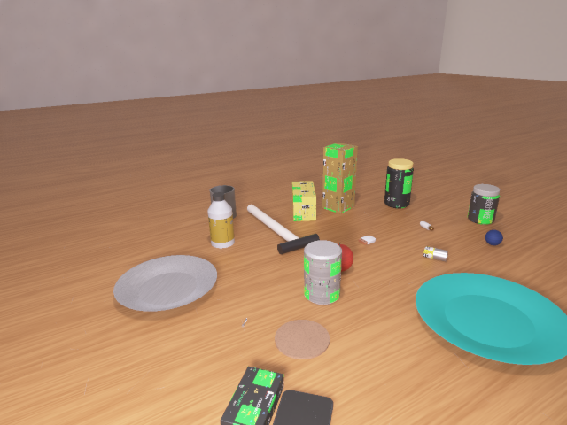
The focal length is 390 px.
Q1. am i right that the coaster at (302,339) is further from camera than the bottle at (221,222)
A. Yes
B. No
A1. B

Q2. How much distance lies between point (335,146) and the bottle at (221,222), point to point?
A. 114.6 centimetres
B. 69.2 centimetres
C. 189.7 centimetres
D. 41.8 centimetres
A2. D

Q3. How much is the distance from the battery at (436,253) to the hammer at (283,233)?
A. 37.5 centimetres
B. 11.5 centimetres
C. 6.3 centimetres
D. 20.7 centimetres
A3. A

Q4. From this vantage point, how far off is point (335,146)?
A. 116.1 centimetres
B. 1108.3 centimetres
C. 522.4 centimetres
D. 246.2 centimetres
A4. A

Q5. Work out how far the battery at (436,253) is from the camera's viewpoint.
A. 92.1 centimetres
B. 187.0 centimetres
A5. A

Q6. Which of point (304,367) and the hammer at (283,233) is at the greater distance from the camera?
A. point (304,367)
B. the hammer at (283,233)
A6. B

Q7. Is point (286,194) out past 310 centimetres from the camera?
A. No
B. Yes
A7. A

